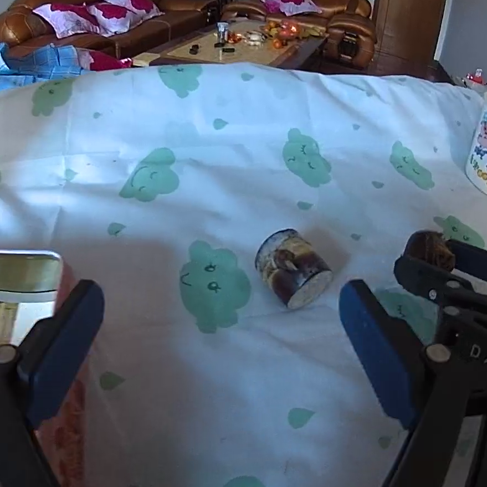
The physical width of the metal tin located at (x=289, y=265) comes out to 3.3cm.
